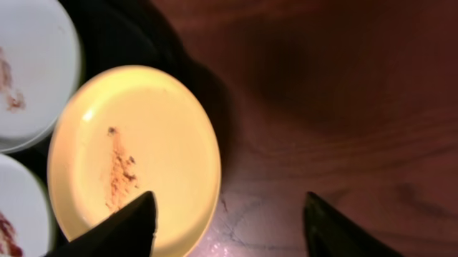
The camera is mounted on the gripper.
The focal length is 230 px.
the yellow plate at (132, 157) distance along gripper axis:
12.3 cm
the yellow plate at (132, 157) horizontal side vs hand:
Left
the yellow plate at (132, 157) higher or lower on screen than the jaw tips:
Higher
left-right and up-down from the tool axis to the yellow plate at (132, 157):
9.4 cm to the left and 5.1 cm down
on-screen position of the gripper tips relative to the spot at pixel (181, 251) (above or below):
Above
